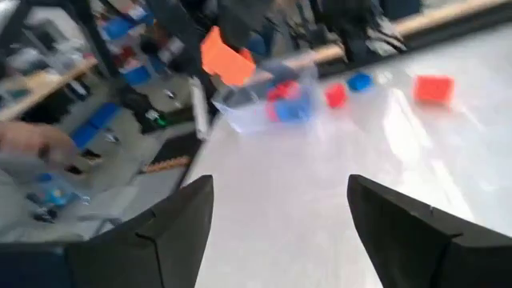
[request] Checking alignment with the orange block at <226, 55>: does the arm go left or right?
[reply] left
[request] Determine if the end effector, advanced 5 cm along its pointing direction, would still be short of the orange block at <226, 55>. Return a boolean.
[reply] true
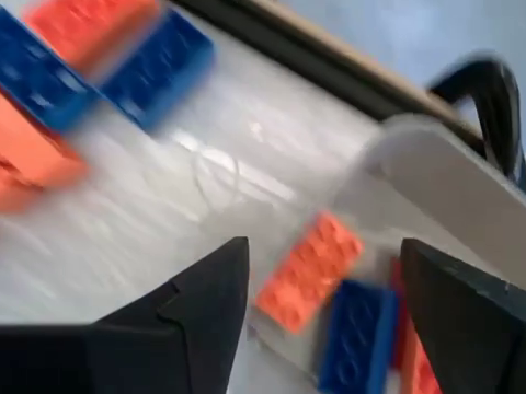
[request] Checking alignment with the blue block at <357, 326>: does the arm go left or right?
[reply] right
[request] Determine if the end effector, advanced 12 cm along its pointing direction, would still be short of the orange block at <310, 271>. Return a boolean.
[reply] false
